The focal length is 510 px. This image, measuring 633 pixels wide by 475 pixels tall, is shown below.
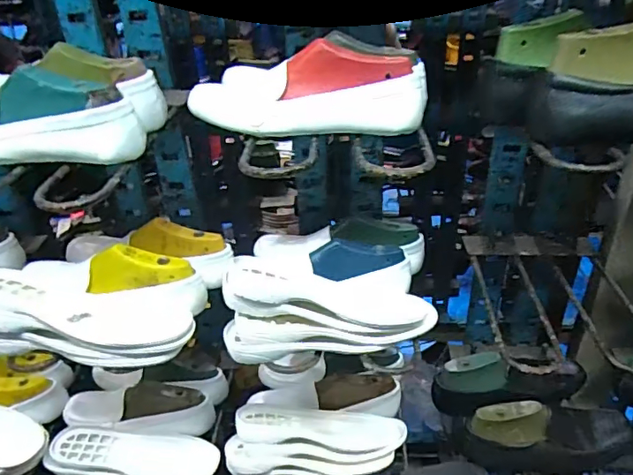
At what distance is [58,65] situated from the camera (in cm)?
59.0

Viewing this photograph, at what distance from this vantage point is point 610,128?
18.92 inches

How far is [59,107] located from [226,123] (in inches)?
6.41

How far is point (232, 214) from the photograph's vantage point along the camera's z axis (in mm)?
1433

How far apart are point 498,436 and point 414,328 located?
25.7 centimetres

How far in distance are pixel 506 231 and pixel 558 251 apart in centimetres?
8.4

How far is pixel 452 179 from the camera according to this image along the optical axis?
1.383 m

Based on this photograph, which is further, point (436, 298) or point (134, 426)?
point (436, 298)

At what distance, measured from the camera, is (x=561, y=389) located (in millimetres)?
825

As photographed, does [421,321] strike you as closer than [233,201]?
Yes

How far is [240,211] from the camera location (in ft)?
4.703

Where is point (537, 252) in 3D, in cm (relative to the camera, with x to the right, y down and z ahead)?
(34.8, 2.3, 79.9)

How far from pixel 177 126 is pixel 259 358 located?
0.382 metres

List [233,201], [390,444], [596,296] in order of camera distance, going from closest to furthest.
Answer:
[390,444] < [596,296] < [233,201]

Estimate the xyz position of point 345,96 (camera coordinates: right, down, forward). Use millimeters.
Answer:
(30, -144, 523)

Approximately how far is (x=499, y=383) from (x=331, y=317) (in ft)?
1.216

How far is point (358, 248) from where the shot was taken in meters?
0.668

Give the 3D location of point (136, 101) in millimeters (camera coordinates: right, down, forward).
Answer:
(-187, -141, 538)

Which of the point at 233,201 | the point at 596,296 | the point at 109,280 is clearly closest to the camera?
the point at 109,280

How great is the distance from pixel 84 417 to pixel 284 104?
0.620m

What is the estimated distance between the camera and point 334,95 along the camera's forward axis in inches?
20.63

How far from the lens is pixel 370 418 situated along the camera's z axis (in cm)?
77.4

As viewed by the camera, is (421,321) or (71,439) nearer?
(421,321)
